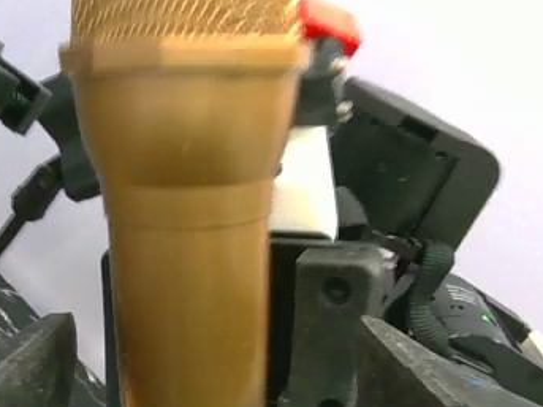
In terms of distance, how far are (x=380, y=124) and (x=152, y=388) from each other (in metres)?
0.146

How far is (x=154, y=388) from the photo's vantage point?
125 millimetres

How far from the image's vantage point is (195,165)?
11.3 cm

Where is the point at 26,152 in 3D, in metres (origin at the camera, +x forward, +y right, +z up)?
(0.686, -0.277, 0.057)

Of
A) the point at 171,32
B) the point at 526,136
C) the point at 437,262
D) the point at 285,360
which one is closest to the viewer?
the point at 171,32

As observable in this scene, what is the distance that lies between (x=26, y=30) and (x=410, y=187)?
57.2 centimetres

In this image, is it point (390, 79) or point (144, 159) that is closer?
point (144, 159)

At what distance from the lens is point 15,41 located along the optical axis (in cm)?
68.1

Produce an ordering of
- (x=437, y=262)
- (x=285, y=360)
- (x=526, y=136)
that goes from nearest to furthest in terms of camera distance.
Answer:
(x=285, y=360) → (x=437, y=262) → (x=526, y=136)

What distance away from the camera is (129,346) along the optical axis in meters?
0.127

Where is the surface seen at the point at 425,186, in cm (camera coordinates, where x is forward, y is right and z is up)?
(24.3, 5.8, 0.6)

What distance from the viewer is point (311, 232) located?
0.182 metres

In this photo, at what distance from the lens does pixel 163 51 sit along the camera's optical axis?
106 mm

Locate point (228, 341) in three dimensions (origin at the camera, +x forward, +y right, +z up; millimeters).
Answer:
(125, -9, -28)

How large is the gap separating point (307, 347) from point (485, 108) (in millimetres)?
479

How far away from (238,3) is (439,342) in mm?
174

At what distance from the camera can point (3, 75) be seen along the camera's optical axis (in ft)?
0.899

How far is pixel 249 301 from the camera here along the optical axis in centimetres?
12.7

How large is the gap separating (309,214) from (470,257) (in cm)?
45.8

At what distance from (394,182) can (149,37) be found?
0.150 meters

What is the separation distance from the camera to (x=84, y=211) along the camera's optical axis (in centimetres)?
67.7

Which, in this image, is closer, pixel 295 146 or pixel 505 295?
pixel 295 146
